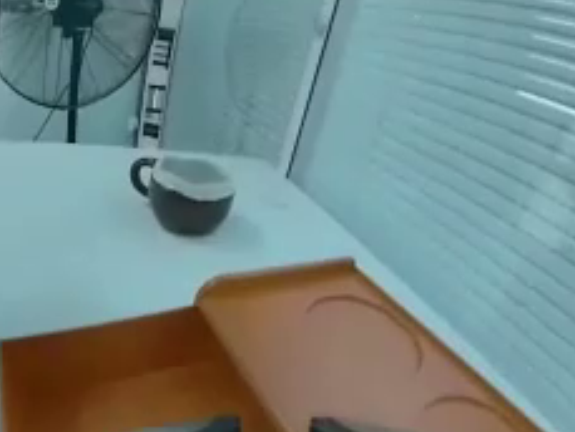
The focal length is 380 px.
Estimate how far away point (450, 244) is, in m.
0.449
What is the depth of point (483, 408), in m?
0.197
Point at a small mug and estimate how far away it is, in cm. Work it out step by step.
Pixel: (189, 189)
Opposite edges: (146, 195), (232, 195)
Span in pixels = 232 − 146 = 86 px
Physical span ≈ 9.4 cm
Distance = focal length × physical span ÷ span in pixels = 380 × 9.4 ÷ 86 = 41.5 cm
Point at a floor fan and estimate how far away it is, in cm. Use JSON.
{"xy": [76, 26], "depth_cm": 112.2}
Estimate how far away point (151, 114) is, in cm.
228.3
